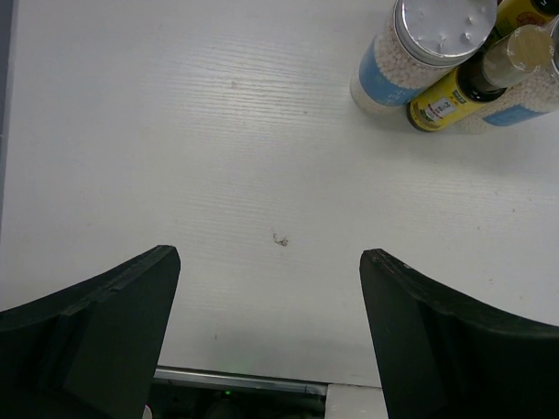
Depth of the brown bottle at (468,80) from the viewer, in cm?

23.8

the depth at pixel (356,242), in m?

0.352

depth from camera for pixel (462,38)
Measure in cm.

20.3

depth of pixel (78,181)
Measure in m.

0.352

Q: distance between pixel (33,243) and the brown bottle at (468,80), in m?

0.408

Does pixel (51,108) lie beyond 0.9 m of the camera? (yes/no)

no

